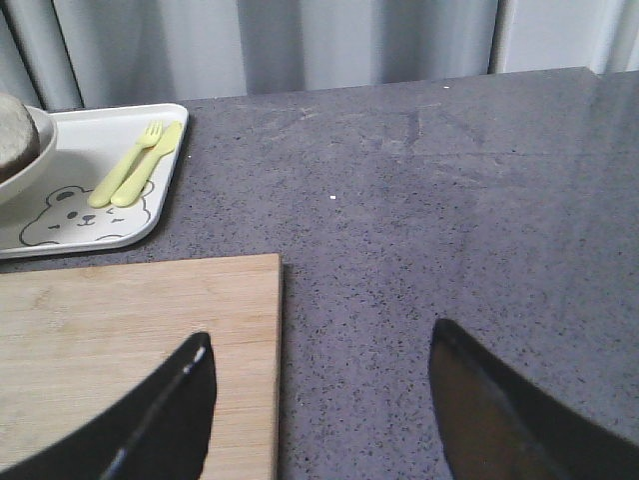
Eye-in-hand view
How far forward along the gripper's pointing direction does the bread sit relative to the gripper's fingertips (centimeters)?
Answer: 35.3 centimeters
distance left right from fingers to the bread (centimeters)?
Answer: 27.7 centimeters left
